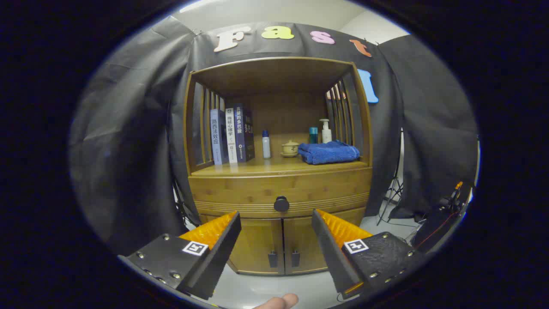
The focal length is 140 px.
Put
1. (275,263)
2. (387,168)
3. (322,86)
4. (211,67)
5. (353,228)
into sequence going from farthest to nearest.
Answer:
1. (387,168)
2. (322,86)
3. (275,263)
4. (211,67)
5. (353,228)

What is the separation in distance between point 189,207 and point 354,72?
3.603ft

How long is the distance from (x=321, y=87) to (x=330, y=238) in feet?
2.232

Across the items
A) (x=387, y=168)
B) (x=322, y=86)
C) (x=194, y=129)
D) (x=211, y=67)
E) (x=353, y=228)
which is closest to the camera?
(x=353, y=228)

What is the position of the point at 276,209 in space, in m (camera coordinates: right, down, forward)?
(-0.002, 0.133, 0.314)

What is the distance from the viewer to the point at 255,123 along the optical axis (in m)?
0.675

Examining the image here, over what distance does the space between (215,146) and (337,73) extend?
564 mm

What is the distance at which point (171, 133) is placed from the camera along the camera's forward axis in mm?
601

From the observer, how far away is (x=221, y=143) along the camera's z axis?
51.8 centimetres

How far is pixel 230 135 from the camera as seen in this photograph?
20.78 inches

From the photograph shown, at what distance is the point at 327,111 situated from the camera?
0.649 m

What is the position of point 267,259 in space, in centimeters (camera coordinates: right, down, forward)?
(-3.7, 42.4, 39.3)

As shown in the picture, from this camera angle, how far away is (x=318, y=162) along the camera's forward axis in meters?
0.400

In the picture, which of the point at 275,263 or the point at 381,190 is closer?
the point at 275,263

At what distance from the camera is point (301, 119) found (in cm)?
67.8

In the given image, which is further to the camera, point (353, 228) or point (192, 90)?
point (192, 90)

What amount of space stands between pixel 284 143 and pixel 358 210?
1.580ft

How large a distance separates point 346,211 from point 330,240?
0.342 meters

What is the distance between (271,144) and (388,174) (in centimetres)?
90.4

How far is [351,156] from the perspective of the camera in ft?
1.287

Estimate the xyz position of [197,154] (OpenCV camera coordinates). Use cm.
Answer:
(-43.8, -3.8, 68.5)

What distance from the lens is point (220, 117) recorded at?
513 millimetres

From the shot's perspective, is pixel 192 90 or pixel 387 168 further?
pixel 387 168
